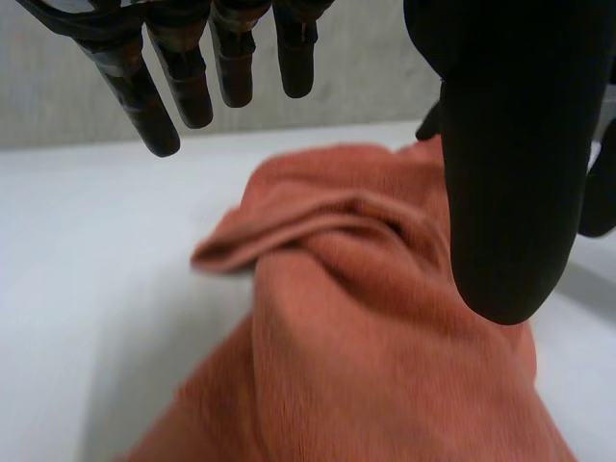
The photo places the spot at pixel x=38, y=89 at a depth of 24.2 inches.
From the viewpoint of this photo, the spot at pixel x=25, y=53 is 23.2 inches away.
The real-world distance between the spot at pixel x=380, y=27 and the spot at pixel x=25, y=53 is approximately 24.9 inches.
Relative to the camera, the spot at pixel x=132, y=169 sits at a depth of 22.1 inches.
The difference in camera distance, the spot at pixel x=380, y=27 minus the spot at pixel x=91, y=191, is 11.1 inches.
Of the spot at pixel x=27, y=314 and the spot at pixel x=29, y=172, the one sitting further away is the spot at pixel x=29, y=172.
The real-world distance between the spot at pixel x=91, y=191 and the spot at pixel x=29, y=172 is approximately 5.7 inches.
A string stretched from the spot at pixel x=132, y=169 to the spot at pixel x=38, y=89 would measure 9.2 inches.
